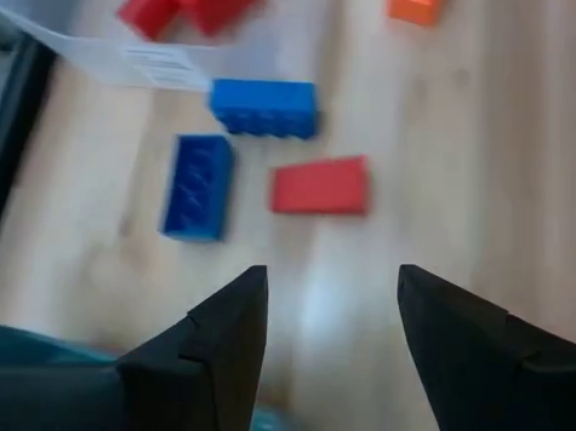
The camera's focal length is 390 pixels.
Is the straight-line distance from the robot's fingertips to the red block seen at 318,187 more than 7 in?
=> nope
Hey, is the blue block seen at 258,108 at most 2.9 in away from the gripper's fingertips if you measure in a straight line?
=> nope
